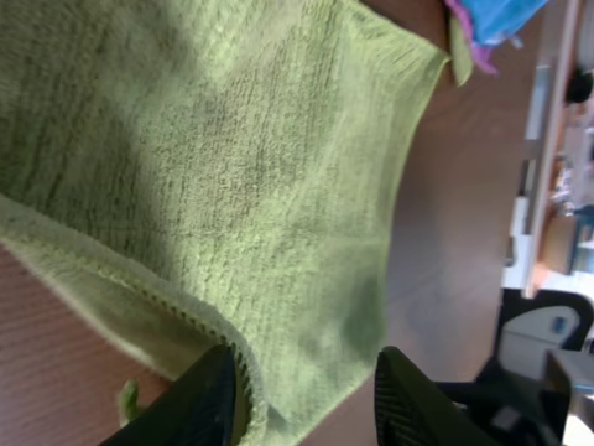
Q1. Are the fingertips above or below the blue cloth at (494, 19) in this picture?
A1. below

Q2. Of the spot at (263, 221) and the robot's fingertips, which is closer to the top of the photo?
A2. the spot at (263, 221)

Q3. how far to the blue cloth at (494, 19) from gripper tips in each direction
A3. 18.4 centimetres to the right, then 8.0 centimetres up, then 35.6 centimetres forward

